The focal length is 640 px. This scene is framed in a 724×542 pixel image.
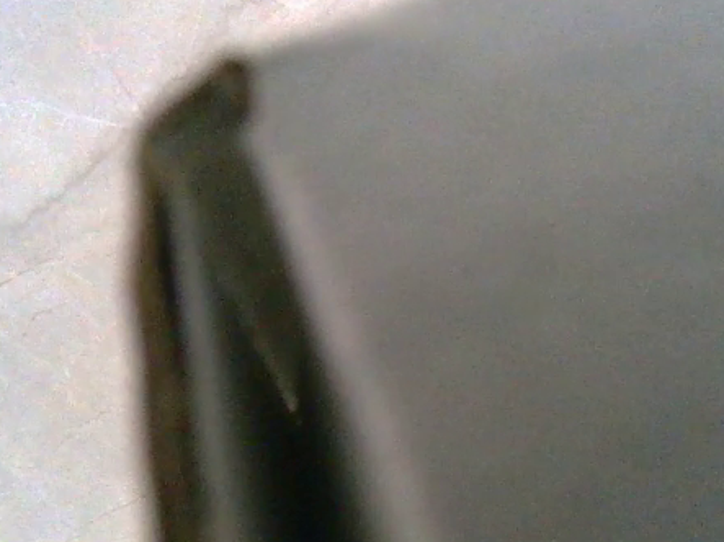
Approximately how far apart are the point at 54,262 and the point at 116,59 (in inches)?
2.98

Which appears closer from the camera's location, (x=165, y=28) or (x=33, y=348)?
(x=33, y=348)

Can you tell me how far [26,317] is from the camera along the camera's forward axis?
0.697 ft

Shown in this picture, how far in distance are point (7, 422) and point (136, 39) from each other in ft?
0.465

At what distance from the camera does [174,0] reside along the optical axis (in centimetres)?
23.9

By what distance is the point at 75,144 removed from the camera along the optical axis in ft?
0.726

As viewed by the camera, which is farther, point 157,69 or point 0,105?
point 157,69

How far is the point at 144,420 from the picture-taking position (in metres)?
0.231

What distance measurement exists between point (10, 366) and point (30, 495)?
4.5 centimetres

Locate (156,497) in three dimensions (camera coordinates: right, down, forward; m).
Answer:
(-0.076, 0.084, 0.232)

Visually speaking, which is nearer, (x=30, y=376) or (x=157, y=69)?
(x=30, y=376)

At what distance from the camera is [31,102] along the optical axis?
0.215 metres

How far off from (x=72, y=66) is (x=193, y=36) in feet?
0.151

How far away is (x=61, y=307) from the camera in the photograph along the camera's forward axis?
8.58 inches

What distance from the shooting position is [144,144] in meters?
0.233

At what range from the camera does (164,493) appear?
0.234m

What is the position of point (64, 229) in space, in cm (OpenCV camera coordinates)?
(-10.3, -1.4, 21.9)

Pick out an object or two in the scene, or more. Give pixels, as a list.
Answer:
- grey box panel (561, 306)
